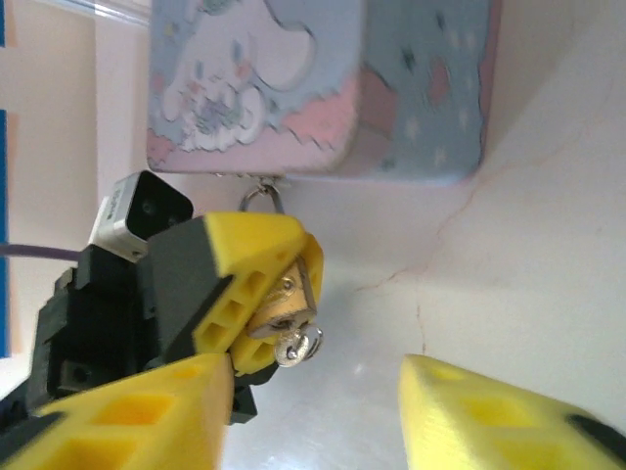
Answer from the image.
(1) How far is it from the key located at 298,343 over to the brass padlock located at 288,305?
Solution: 15 millimetres
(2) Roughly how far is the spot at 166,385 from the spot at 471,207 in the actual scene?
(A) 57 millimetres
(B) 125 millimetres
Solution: B
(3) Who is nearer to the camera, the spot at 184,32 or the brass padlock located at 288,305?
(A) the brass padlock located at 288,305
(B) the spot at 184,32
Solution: A
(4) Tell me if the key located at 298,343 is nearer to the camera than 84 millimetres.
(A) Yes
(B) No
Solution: B
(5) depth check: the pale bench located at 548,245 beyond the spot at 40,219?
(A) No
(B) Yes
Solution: A
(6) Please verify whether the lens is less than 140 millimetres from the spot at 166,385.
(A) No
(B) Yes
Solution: B
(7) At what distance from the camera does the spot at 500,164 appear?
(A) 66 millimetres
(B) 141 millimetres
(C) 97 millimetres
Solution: B
